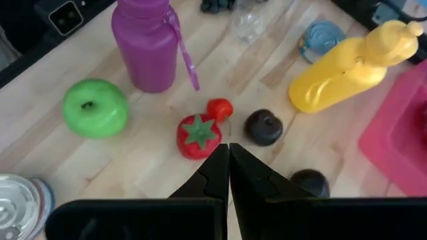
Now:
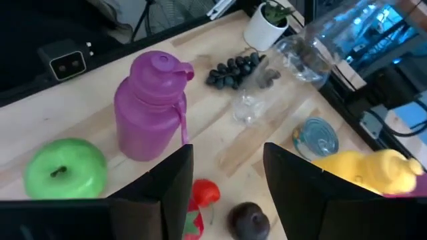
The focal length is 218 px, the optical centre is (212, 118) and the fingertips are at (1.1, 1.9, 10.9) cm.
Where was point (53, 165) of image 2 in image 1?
[81, 100]
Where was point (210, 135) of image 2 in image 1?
[215, 59]
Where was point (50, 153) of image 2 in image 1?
[76, 91]
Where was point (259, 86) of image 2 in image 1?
[255, 1]
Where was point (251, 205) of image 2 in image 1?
[263, 112]
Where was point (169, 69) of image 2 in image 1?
out of view
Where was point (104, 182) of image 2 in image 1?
[127, 112]
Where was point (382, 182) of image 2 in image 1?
[381, 53]
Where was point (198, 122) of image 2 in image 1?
[200, 49]
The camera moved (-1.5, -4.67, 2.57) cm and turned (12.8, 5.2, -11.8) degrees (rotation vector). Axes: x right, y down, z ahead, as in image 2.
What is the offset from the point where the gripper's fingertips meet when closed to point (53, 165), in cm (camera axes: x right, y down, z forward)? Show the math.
Same point in image 1: (81, 100)
Lens distortion: small
Corrected for the turn = (81, 100) rotated by (-12.8, -5.2, 11.8) degrees = (56, 119)
Shift in y = 119 - 165 = -46 px
Pixels from centre = 119 - 118 = 1 px
Depth = (focal length · move down - pixels from centre · move ahead) / shift = (218 · (-4.67) - 1 · 2.57) / (-46) = (-1018.06 - 2.57) / (-46) = -1020.63 / (-46) = 22.2 cm
Right of the camera ≈ -16.5 cm
Down from the camera ≈ 4.8 cm
From the fingertips = (right, down, depth) - fingertips = (-16.5, 4.8, 22.2) - (1.1, 1.9, 10.9) = (-17.6, 2.9, 11.3) cm
Between the fingers? no
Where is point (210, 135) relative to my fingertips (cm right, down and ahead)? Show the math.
Same point in image 1: (215, 59)
Lens distortion: small
Corrected for the turn = (215, 59) rotated by (-12.8, -5.2, 11.8) degrees = (202, 109)
Shift in y = 109 - 135 = -26 px
Pixels from centre = 109 - 118 = -9 px
Depth = (focal length · move down - pixels from centre · move ahead) / shift = (218 · (-4.67) - (-9) · 2.57) / (-26) = (-1018.06 - (-23.13)) / (-26) = -994.93 / (-26) = 38.3 cm
Right of the camera = (x - centre x) · depth / focal length = (210 - 212) · 38.3 / 218 = -0.4 cm
Down from the camera = (y - centre y) · depth / focal length = (135 - 118) · 38.3 / 218 = 3.0 cm
From the fingertips = (right, down, depth) - fingertips = (-0.4, 3.0, 38.3) - (1.1, 1.9, 10.9) = (-1.5, 1.1, 27.4) cm
Between the fingers? no
